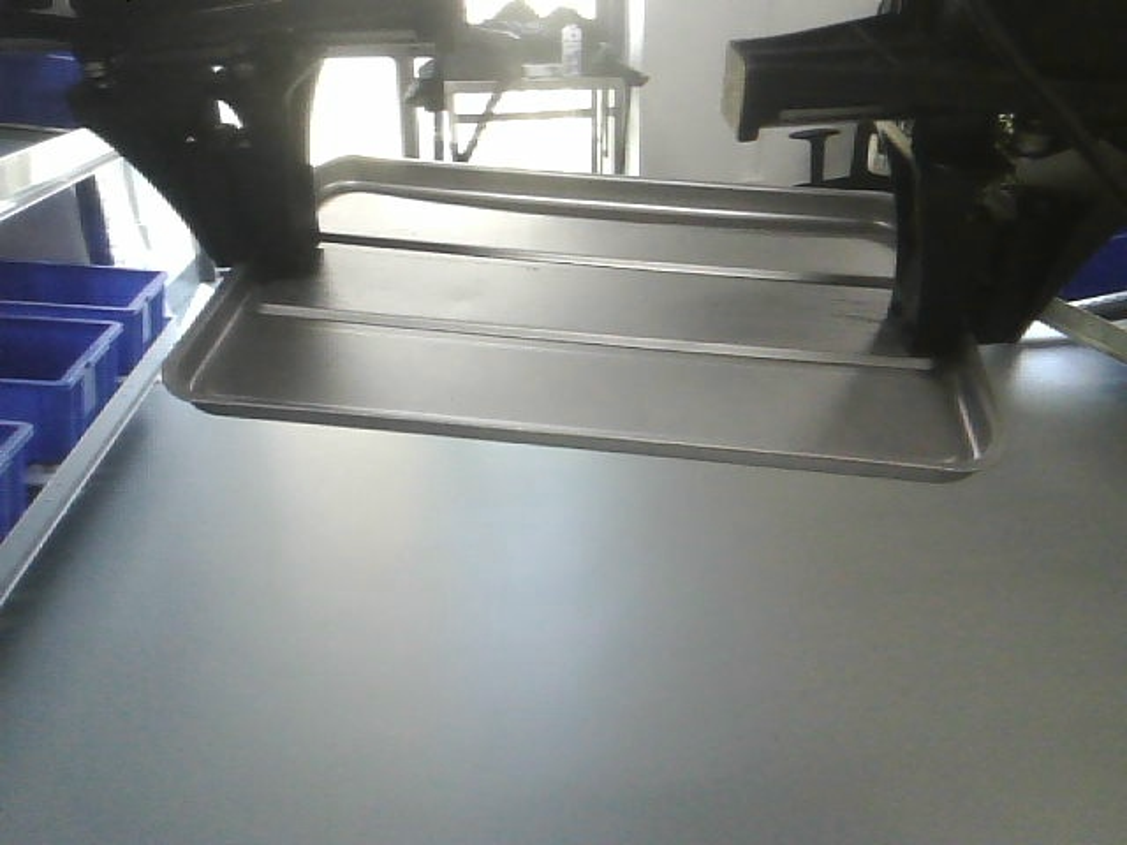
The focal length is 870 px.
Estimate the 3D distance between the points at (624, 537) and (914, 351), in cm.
156.0
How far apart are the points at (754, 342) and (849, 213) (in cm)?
8.9
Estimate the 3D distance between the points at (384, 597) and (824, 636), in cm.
80.0
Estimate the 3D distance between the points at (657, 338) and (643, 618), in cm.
132.6
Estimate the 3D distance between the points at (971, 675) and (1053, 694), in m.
0.12
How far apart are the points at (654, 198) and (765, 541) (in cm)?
151.7
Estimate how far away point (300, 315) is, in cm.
28.7
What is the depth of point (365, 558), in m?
1.74
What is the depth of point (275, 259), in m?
0.29
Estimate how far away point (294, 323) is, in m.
0.28
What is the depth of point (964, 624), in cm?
153.0
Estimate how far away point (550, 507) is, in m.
1.95
